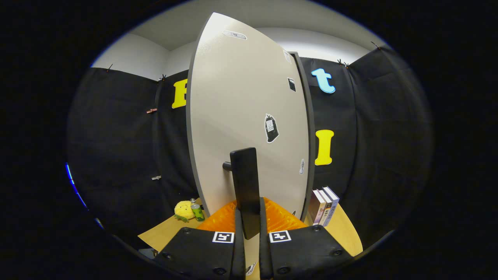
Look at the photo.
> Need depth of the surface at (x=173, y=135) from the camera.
35.1 in.
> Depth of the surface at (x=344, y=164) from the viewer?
32.5 in.
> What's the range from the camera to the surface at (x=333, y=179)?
33.5 in.
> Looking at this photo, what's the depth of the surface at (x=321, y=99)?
30.7 in.
